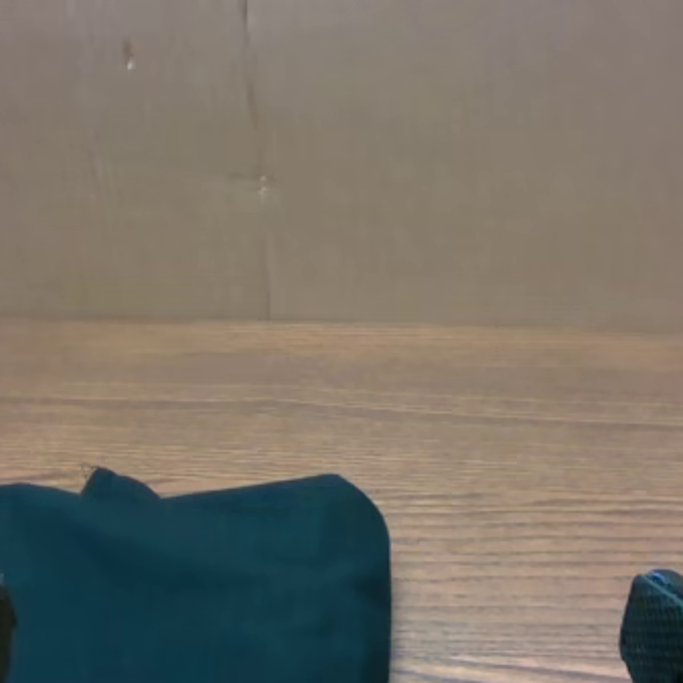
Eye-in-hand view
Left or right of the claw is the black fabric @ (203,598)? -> Left
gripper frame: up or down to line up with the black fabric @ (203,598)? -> Down
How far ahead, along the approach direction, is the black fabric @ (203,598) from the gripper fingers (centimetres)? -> Approximately 12.4cm
